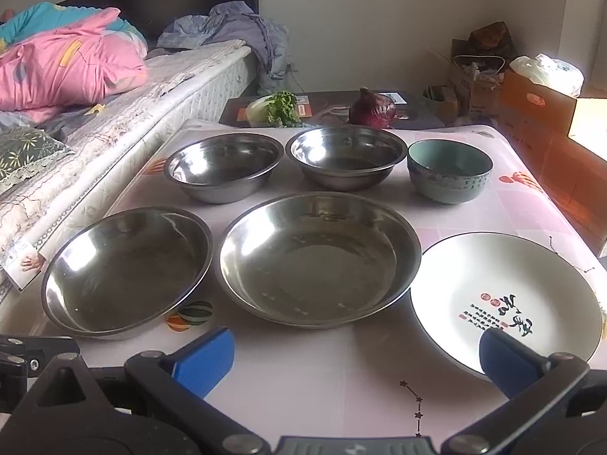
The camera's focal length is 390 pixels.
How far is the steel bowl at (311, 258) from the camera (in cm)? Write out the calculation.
Actual size: about 19.2 cm
Opposite edges: (217, 259), (420, 259)
Size in pixels = 420 - 217 = 203 px
Distance = focal length * actual size / size in pixels = 390 * 19.2 / 203 = 36.9 cm
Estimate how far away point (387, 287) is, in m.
0.353
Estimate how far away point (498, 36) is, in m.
1.641
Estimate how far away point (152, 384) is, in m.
0.071
